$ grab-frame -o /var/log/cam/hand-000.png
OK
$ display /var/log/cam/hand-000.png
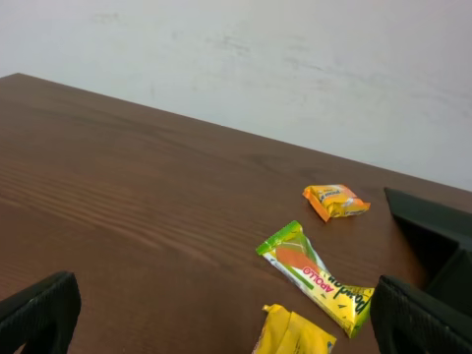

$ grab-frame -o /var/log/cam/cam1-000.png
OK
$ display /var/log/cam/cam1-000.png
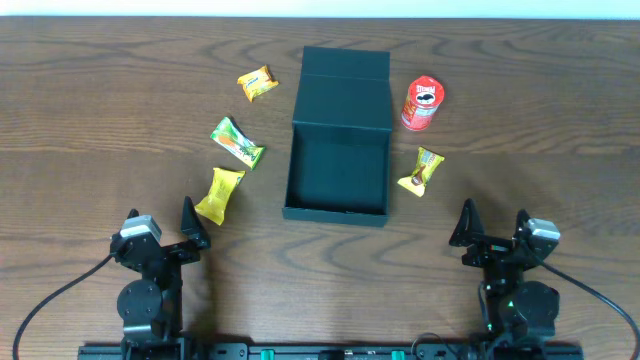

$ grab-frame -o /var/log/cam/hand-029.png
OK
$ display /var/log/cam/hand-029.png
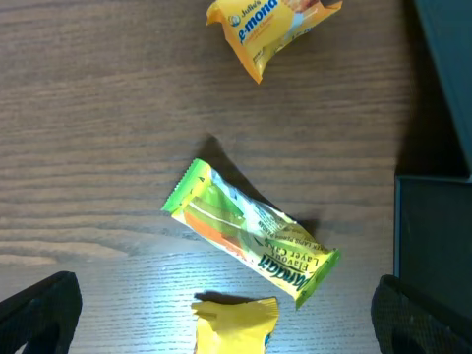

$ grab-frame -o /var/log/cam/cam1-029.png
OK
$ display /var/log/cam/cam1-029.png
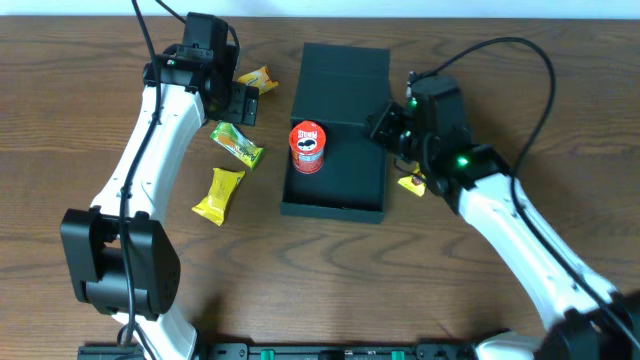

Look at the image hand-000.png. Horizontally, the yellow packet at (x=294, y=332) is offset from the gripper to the right.
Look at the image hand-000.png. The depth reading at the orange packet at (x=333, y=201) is 42.4 cm.
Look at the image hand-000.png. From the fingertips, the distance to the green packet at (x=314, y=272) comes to 23.4 cm.
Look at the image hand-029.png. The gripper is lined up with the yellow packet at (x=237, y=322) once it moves 1.0 cm right and 12.1 cm down.
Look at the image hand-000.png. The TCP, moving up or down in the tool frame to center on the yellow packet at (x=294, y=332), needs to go 14.3 cm down.
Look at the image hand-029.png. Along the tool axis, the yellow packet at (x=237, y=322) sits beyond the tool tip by 8.9 cm.
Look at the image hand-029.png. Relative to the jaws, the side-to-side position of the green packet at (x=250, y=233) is 1.9 cm right.
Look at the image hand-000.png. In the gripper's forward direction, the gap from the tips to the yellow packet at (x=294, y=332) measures 9.7 cm.
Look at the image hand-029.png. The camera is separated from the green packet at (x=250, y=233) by 22.2 cm.
